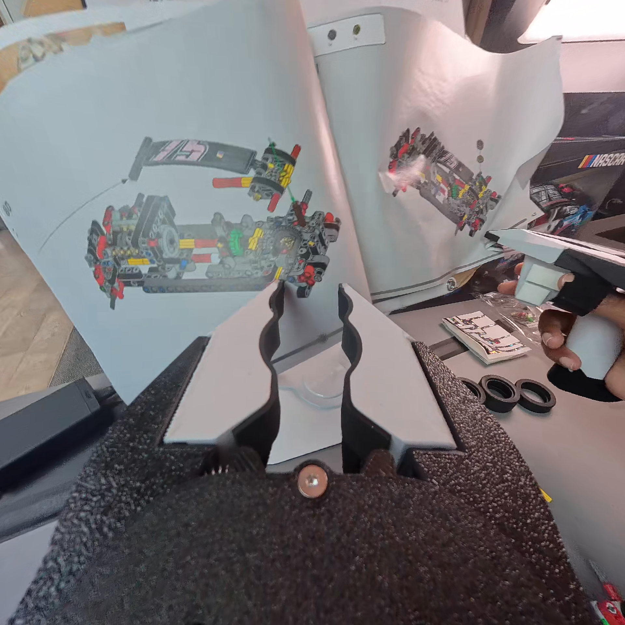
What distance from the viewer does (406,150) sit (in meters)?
0.207

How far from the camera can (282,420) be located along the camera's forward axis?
0.314m

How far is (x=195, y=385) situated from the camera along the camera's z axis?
76mm

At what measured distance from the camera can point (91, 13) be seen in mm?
133

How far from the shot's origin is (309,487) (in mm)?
52

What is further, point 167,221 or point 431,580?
point 167,221

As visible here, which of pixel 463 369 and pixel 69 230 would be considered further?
pixel 463 369

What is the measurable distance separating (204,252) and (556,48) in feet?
1.177

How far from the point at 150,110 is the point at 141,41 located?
3.2 cm

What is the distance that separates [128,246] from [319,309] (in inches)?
4.74

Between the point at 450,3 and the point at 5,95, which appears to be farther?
the point at 450,3

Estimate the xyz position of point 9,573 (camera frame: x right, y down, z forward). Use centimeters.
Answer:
(-24.5, 21.1, 21.2)

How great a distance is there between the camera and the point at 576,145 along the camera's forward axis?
0.370 meters

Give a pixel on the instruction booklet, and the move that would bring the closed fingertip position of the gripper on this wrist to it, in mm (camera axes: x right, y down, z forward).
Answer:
(189, 101), offset (-67, -101, -9)

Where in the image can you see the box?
[588, 162]

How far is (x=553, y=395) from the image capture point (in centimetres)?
32.6

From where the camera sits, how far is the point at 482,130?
9.35 inches

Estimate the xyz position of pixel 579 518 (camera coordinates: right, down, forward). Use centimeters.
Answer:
(24.4, 18.8, 23.9)

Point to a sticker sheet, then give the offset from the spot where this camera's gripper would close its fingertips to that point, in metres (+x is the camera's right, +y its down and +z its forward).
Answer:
(487, 335), offset (0.280, 0.051, 0.268)

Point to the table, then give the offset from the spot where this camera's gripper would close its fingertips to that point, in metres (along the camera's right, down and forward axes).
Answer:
(566, 462), offset (0.269, 0.173, 0.125)

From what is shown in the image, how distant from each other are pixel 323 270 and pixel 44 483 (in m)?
0.353
